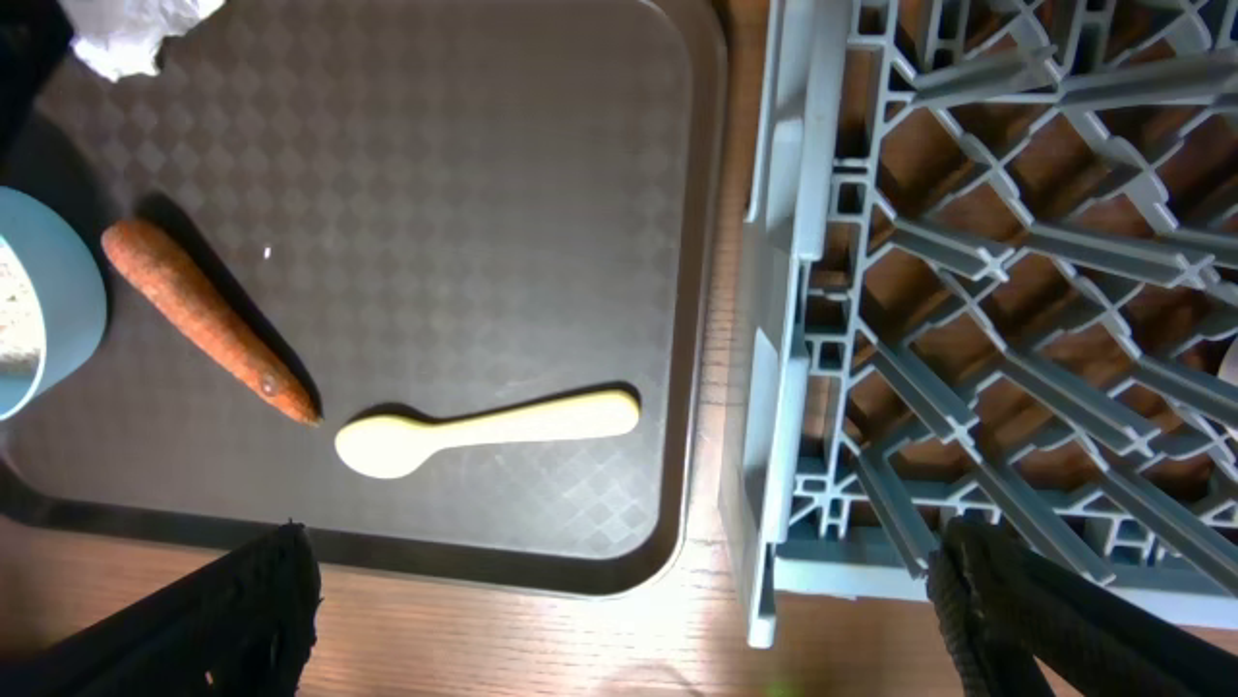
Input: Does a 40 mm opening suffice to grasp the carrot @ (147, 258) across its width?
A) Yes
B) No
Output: A
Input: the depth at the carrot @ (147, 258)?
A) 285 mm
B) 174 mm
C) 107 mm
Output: A
